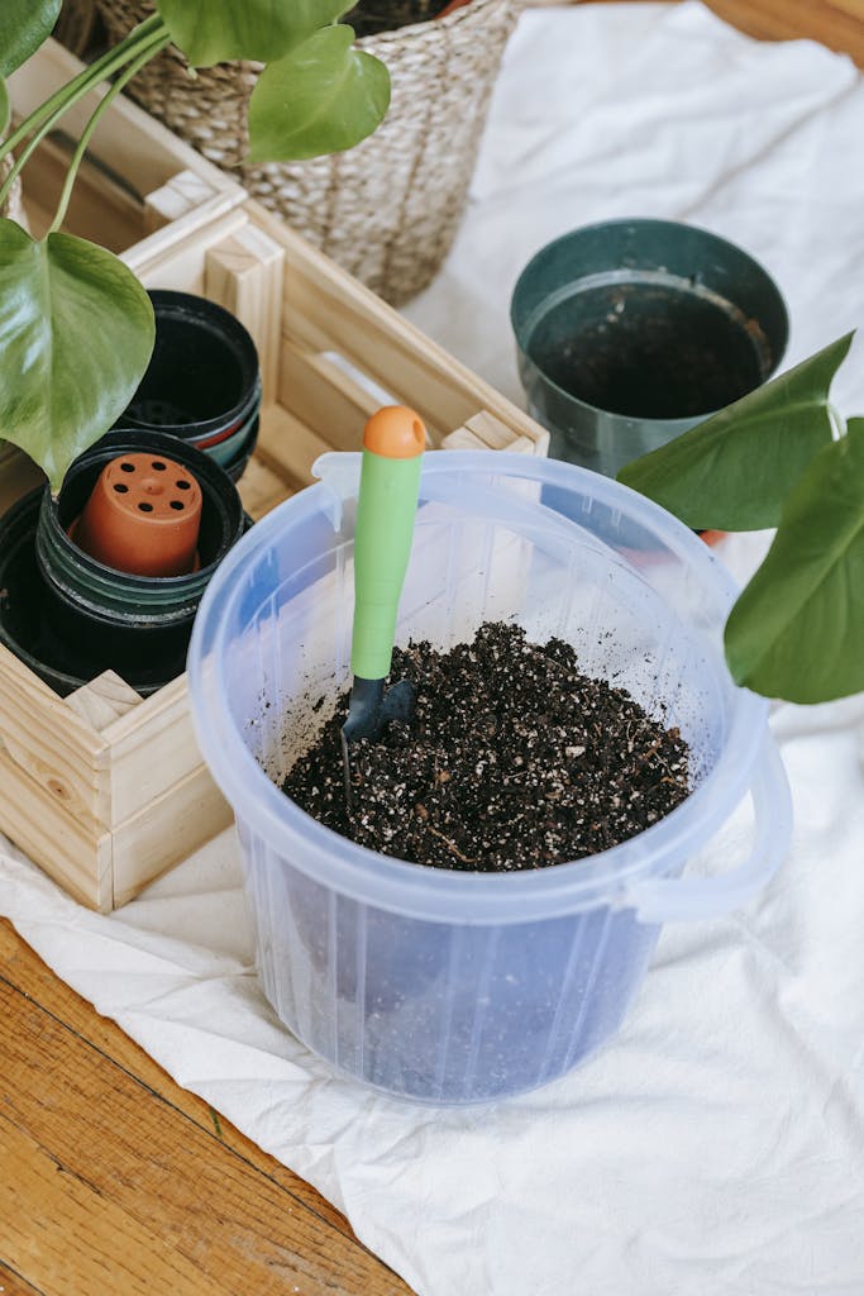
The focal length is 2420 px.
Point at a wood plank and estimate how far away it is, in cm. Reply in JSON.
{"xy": [378, 339], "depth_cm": 136.4}
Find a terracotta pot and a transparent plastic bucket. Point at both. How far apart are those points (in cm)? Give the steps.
Terracotta pot: pixel (143, 518), depth ~ 121.4 cm
Transparent plastic bucket: pixel (438, 928), depth ~ 108.3 cm
Offset in the image plane ~ 24.1 cm
Depth offset = 121.4 - 108.3 = 13.1 cm
Distance = sqrt(offset in the image plane**2 + depth offset**2) = sqrt(24.1**2 + 13.1**2) = 27.4 cm
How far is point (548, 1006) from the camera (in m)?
1.14
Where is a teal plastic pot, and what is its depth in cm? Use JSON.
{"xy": [640, 334], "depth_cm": 149.4}
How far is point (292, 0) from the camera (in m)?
1.09
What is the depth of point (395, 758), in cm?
116.5
